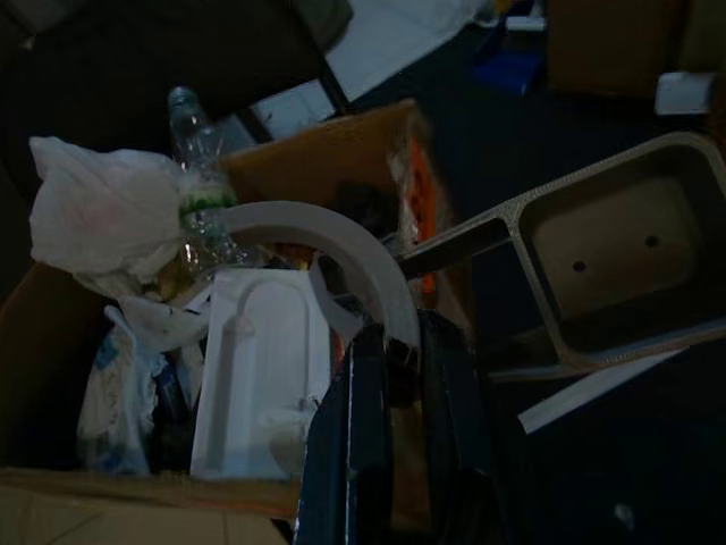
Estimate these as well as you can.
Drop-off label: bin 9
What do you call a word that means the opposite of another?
An antonym

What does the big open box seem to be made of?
Cardboard

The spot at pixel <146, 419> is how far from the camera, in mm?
Roughly 395mm from the viewpoint.

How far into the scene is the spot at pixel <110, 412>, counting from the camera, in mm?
About 440mm.

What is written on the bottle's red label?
The bottle's label is green, not red

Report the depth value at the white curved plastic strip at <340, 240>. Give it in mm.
It's roughly 116mm from the lens.

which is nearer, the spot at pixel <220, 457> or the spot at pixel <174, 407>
It's the spot at pixel <220, 457>.

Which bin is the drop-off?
Bin 9

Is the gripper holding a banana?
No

